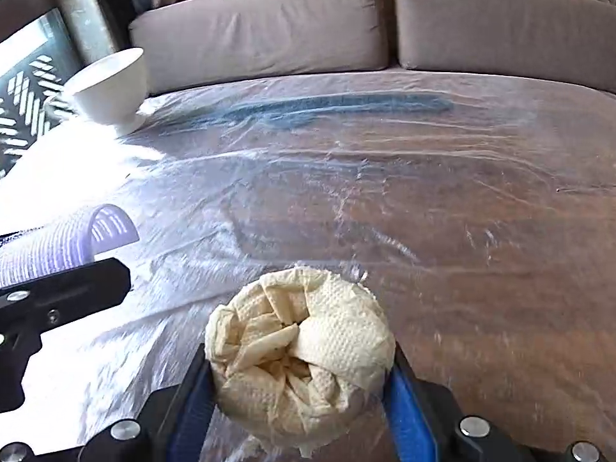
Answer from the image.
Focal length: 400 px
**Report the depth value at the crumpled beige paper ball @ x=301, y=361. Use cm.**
10.6 centimeters.

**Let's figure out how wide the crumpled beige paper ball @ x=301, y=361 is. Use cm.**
Around 5.4 centimeters, I'd say.

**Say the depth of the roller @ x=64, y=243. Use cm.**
Roughly 13.6 centimeters from the viewpoint.

